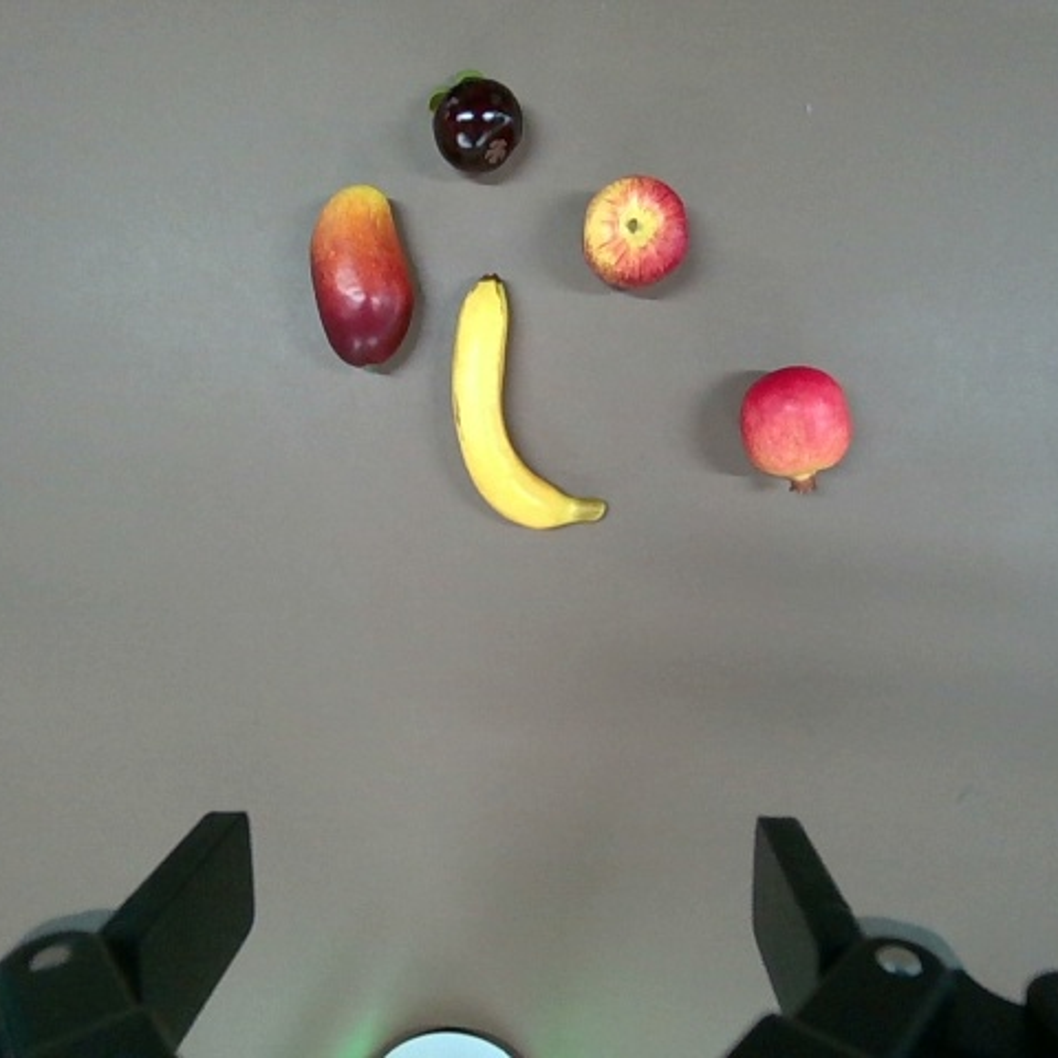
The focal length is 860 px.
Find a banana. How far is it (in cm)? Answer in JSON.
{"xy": [532, 501], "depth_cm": 62.2}
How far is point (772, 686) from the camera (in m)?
0.67
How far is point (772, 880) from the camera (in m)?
0.14
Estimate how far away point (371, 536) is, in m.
0.66
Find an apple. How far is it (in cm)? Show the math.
Pixel: (633, 221)
Edge pixels: (637, 175), (637, 287)
Size in the image = 287 - 175 = 112 px
Actual size ~ 7.2 cm
Distance = focal length * actual size / size in the image = 860 * 7.2 / 112 = 55.3 cm
